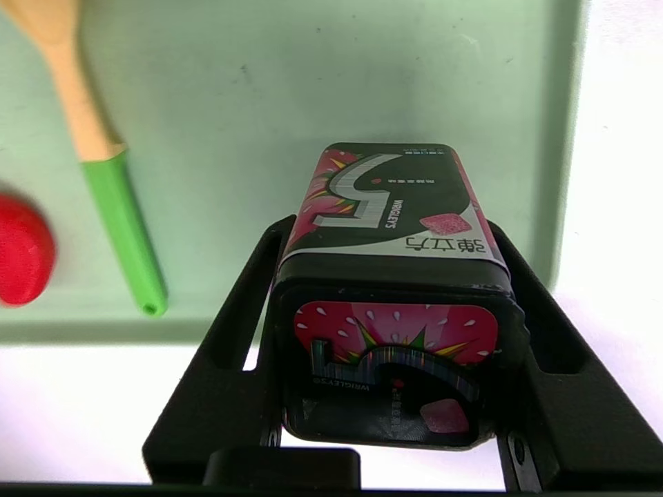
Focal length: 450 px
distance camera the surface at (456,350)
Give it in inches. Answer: Approximately 3.6in.
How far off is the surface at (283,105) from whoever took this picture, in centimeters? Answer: Maybe 16.9cm.
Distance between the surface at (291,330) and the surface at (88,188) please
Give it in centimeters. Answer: It's about 14.7cm.
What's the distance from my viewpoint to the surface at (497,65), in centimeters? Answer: Estimated at 15.2cm.
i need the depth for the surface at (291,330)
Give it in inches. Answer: Around 3.8in.
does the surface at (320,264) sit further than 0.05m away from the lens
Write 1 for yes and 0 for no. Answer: 1
